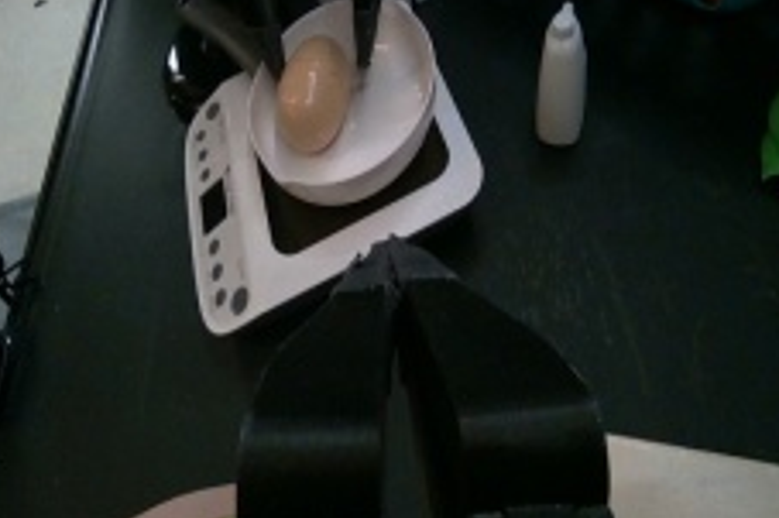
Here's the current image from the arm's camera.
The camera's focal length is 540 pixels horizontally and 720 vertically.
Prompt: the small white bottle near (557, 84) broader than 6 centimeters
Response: No

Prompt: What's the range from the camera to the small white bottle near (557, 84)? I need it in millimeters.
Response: 303 millimeters

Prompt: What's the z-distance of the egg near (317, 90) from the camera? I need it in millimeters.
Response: 302 millimeters

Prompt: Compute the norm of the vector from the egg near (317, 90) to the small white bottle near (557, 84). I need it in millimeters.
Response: 135 millimeters

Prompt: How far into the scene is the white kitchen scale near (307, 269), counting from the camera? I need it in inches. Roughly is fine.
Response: 12 inches

